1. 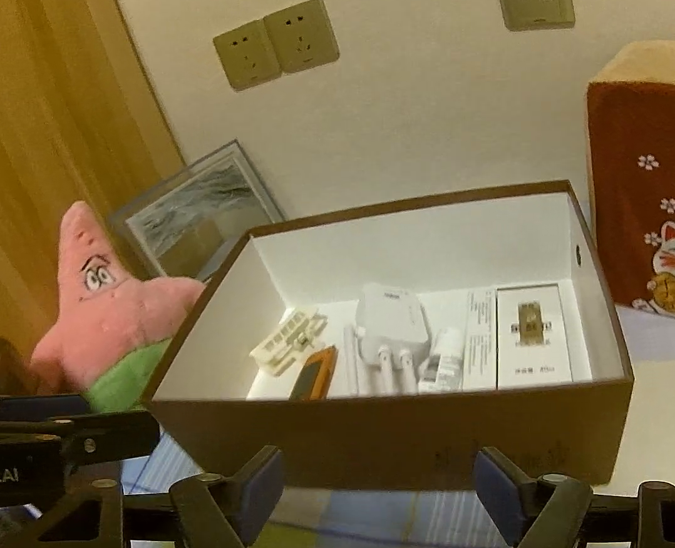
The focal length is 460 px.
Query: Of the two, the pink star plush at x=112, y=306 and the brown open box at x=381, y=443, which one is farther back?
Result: The pink star plush
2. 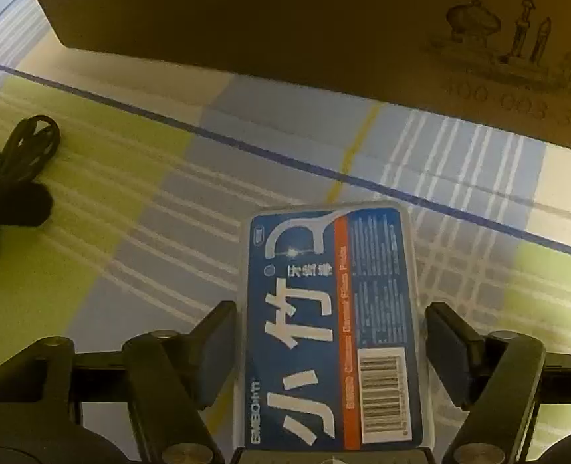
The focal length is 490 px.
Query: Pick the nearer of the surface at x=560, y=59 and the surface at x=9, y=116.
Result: The surface at x=560, y=59
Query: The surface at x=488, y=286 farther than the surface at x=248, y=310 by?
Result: 1.4 in
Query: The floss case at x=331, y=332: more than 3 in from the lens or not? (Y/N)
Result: Y
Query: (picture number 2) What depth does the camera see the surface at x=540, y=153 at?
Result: 7.3 in
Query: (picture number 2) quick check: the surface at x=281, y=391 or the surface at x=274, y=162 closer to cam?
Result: The surface at x=281, y=391
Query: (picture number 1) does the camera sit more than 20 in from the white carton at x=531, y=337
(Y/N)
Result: N
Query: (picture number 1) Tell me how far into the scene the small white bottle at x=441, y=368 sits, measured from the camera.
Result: 14.7 in
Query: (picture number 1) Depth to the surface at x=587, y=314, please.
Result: 14.1 in
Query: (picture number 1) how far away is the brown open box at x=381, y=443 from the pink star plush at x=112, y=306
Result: 12.9 in
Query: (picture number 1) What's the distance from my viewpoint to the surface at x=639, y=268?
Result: 14.1 in
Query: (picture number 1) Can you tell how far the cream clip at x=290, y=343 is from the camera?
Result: 18.9 in
